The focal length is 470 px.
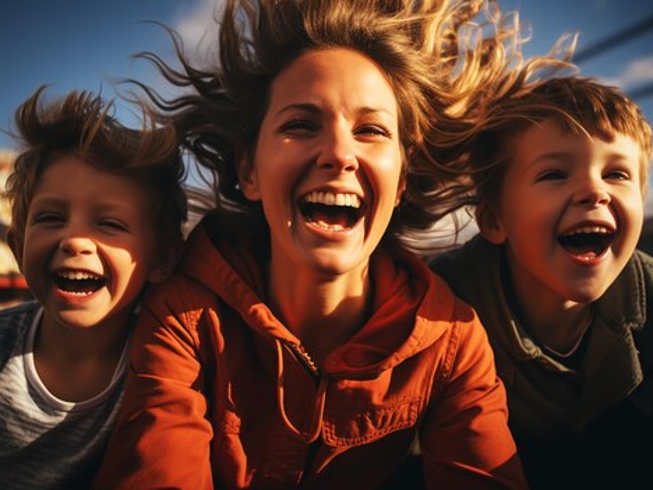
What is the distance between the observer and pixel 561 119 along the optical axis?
4.63 ft

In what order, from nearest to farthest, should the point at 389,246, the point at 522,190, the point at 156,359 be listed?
1. the point at 156,359
2. the point at 522,190
3. the point at 389,246

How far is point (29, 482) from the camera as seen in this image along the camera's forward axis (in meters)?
1.27

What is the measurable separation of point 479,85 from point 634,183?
1.95 feet

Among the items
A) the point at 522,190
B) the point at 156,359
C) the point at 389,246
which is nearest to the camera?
the point at 156,359

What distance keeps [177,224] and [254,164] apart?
0.32 meters

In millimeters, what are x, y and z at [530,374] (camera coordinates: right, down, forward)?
(639, 406, 1477)

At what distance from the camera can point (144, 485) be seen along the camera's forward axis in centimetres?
104

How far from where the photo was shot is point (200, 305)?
4.22 feet

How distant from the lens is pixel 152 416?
43.5 inches

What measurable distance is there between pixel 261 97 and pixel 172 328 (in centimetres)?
79

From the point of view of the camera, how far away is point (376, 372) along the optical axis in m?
1.22

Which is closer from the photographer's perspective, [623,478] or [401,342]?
[401,342]

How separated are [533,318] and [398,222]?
1.90 ft

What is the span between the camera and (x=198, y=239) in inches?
57.5

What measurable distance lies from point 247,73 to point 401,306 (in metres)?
0.90

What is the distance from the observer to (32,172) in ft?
4.48

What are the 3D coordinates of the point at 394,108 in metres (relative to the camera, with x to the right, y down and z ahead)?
(0.20, -0.41, 1.39)

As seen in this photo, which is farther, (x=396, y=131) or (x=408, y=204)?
(x=408, y=204)

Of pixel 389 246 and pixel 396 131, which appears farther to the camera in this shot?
pixel 389 246

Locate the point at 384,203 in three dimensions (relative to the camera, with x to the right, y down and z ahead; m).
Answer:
(0.16, -0.12, 1.31)

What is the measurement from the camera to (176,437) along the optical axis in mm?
1094

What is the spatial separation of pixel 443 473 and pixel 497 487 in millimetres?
136
